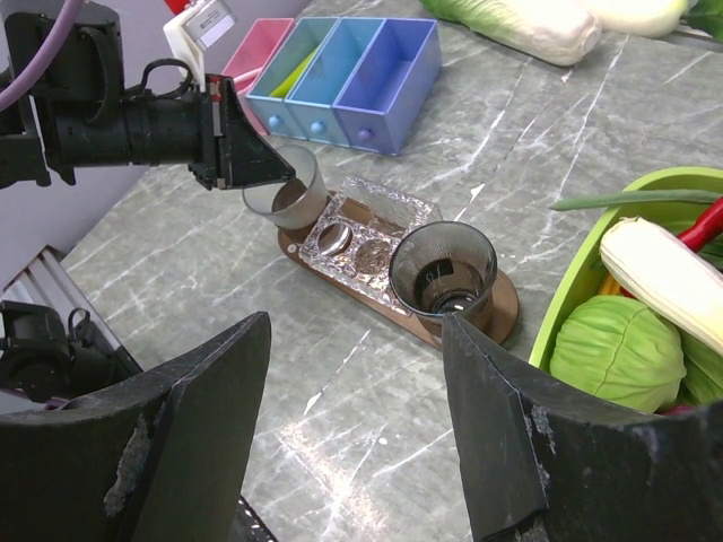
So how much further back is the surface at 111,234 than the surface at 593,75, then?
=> 15.0 cm
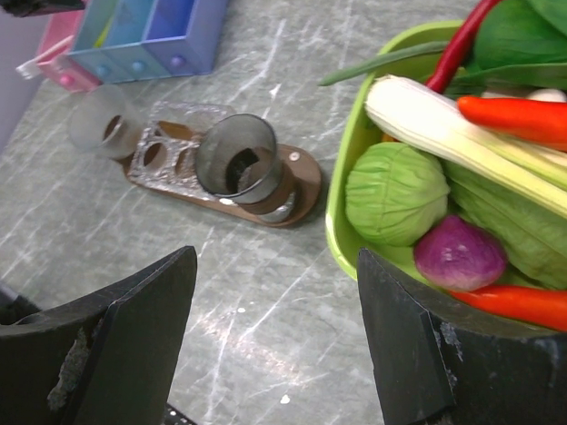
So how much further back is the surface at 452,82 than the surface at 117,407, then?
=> 26.2 cm
